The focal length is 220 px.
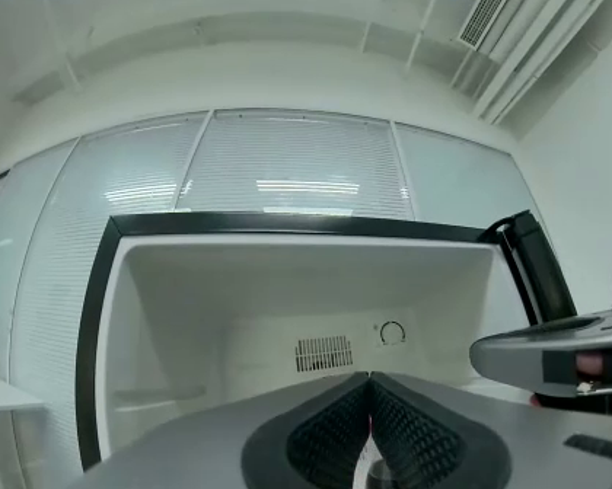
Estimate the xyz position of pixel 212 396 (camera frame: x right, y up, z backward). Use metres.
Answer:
(-0.135, -0.195, -0.255)

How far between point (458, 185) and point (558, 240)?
878 mm

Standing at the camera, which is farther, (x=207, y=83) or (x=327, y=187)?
(x=207, y=83)

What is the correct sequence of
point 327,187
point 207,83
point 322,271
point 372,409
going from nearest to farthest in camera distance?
1. point 372,409
2. point 322,271
3. point 327,187
4. point 207,83

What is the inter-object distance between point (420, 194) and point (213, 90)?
1.452 metres

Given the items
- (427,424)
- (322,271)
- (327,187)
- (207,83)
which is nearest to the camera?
(427,424)

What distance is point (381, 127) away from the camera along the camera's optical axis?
1194 mm

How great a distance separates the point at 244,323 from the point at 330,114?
1.286 m

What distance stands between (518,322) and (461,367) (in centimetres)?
11.6

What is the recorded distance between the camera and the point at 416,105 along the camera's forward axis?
131.2 centimetres

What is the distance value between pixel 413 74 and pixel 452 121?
0.655m

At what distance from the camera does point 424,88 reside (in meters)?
1.441

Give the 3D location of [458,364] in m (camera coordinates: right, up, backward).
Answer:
(0.205, -0.170, -0.229)

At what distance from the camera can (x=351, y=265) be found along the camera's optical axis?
7.96 inches

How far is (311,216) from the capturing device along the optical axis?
18.4 cm

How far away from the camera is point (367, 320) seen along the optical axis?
33.2 centimetres

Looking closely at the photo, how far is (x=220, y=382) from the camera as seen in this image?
0.278 m

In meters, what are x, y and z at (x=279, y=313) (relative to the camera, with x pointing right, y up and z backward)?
(-0.041, -0.098, -0.310)

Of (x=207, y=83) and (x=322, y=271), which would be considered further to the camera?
(x=207, y=83)

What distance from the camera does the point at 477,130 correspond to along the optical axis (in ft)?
4.146

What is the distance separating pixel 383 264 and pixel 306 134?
1122mm

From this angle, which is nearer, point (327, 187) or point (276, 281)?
point (276, 281)

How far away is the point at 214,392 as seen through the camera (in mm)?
263
